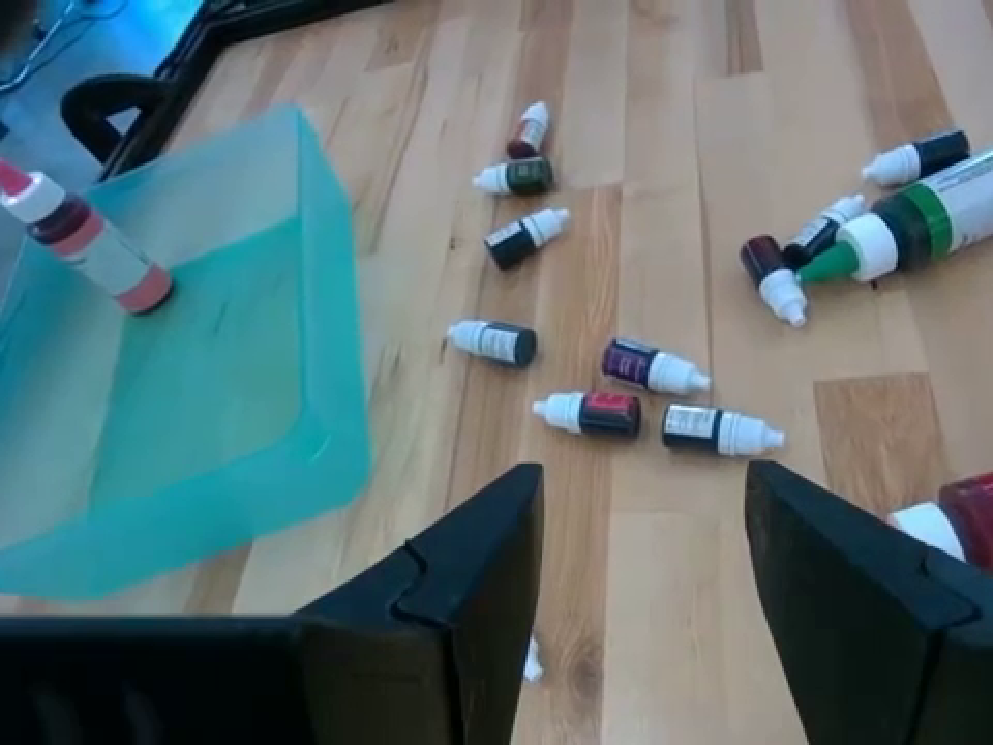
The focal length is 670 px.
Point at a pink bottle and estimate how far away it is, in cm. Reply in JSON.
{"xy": [67, 224], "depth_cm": 38.0}
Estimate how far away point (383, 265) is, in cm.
40.4
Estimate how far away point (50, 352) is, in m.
0.397
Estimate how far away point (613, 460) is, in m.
0.294
